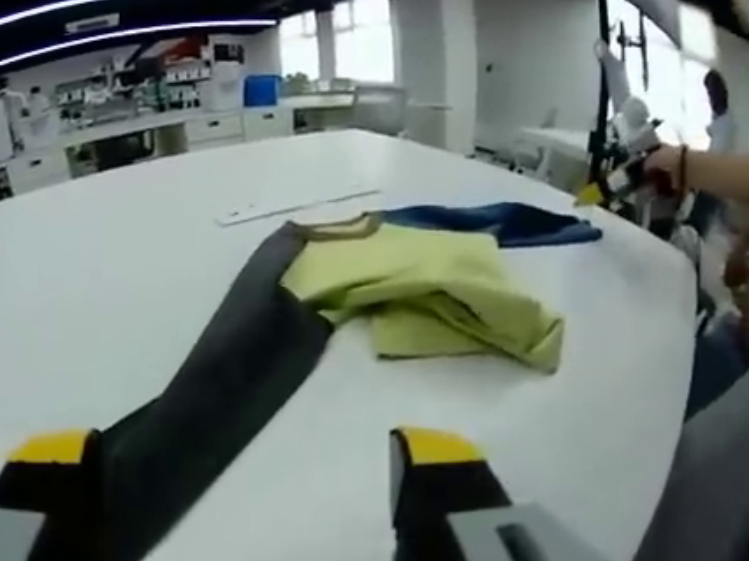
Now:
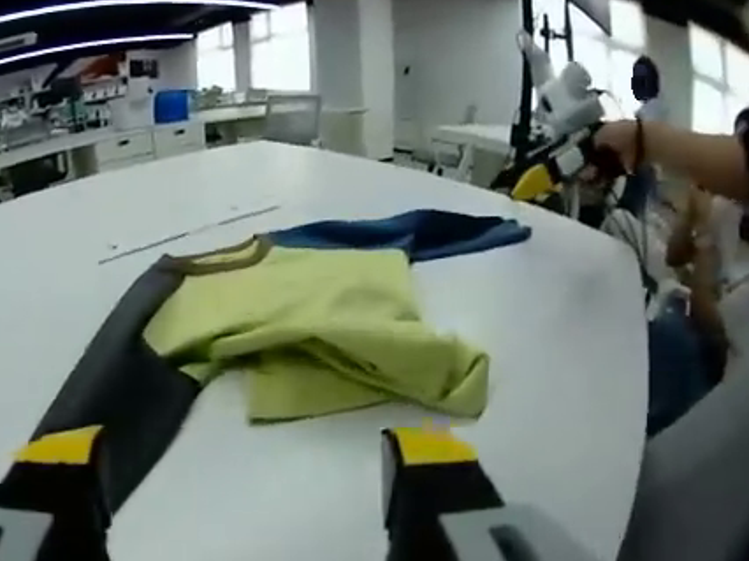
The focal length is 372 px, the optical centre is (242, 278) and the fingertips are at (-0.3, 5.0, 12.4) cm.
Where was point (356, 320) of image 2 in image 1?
[469, 280]
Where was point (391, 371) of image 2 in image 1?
[492, 325]
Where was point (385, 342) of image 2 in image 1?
[492, 299]
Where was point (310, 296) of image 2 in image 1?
[427, 260]
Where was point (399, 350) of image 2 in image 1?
[501, 308]
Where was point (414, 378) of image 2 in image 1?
[507, 333]
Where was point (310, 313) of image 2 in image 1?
[432, 271]
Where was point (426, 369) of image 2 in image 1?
[517, 327]
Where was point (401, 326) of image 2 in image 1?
[501, 289]
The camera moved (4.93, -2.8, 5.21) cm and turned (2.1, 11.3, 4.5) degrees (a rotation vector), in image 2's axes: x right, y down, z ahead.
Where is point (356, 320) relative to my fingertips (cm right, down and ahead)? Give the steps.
Match in image 1: (469, 280)
Lens distortion: too large to triangulate
Estimated depth ~ 22.5 cm
Right of the camera ~ 7.2 cm
Down from the camera ~ 2.7 cm
From the fingertips = (right, down, depth) - fingertips = (7.2, 2.7, 22.5) - (-0.3, 5.0, 12.4) = (7.5, -2.3, 10.1) cm
Between the fingers? no
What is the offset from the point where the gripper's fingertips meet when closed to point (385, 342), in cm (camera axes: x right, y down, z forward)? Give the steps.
Match in image 1: (492, 299)
Lens distortion: too large to triangulate
Estimated depth ~ 21.2 cm
Right of the camera ~ 8.8 cm
Down from the camera ~ 3.9 cm
From the fingertips = (right, down, depth) - fingertips = (8.8, 3.9, 21.2) - (-0.3, 5.0, 12.4) = (9.1, -1.1, 8.8) cm
Between the fingers? no
